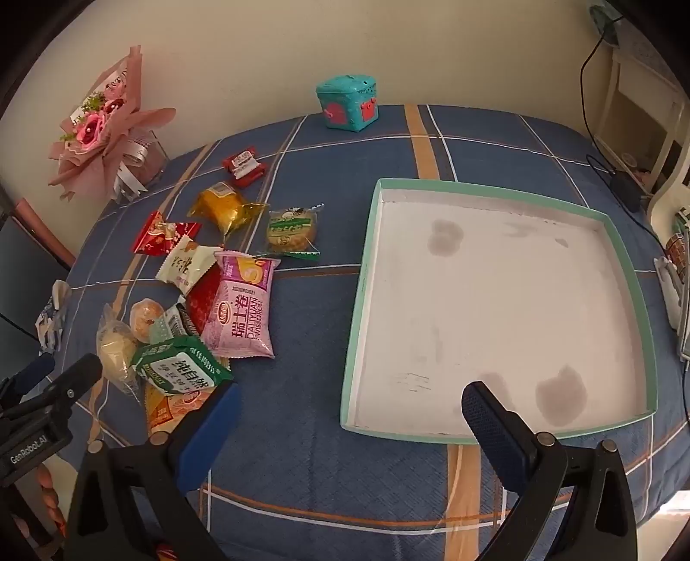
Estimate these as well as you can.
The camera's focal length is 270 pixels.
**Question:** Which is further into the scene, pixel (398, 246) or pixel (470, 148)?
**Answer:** pixel (470, 148)

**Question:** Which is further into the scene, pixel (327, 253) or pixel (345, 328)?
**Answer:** pixel (327, 253)

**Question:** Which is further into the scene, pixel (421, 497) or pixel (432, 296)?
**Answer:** pixel (432, 296)

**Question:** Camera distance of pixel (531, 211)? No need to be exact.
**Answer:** 23 cm

